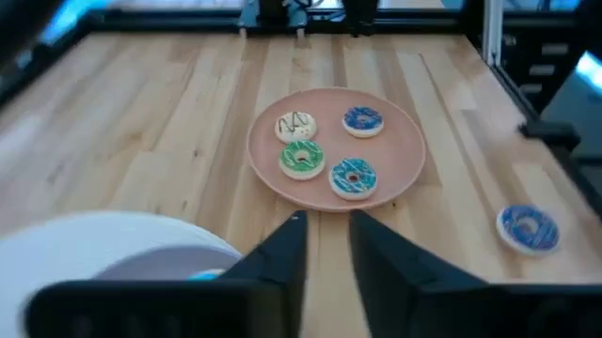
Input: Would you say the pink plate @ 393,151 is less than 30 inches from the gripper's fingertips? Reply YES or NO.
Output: YES
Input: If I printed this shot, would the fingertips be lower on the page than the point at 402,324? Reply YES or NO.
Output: NO
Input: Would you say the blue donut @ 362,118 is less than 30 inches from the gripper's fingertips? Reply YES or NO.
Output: YES
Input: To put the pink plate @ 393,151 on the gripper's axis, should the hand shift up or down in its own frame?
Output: down
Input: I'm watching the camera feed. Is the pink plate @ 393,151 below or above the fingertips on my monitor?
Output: above
